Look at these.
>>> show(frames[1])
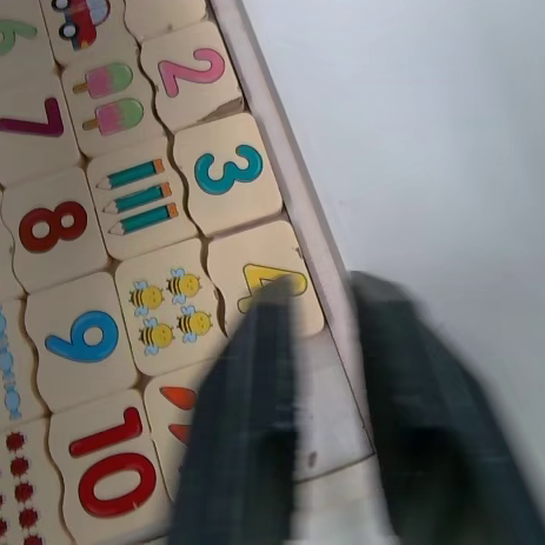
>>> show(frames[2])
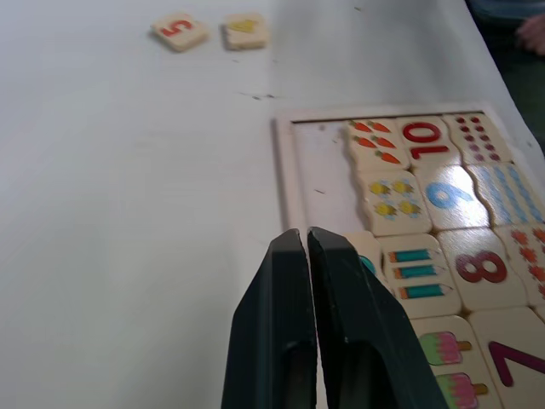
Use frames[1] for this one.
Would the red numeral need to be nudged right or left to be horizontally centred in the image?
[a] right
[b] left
[a]

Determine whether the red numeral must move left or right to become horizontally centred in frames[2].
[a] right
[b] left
[b]

